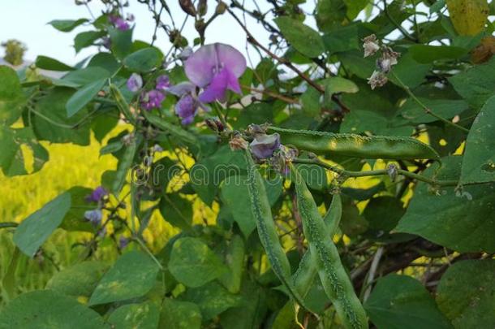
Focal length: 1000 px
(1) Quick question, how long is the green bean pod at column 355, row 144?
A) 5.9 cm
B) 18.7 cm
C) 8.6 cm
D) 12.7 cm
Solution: C) 8.6 cm
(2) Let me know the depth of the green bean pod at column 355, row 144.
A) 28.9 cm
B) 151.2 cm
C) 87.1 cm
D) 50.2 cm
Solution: D) 50.2 cm
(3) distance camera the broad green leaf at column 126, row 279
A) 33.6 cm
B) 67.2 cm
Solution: B) 67.2 cm
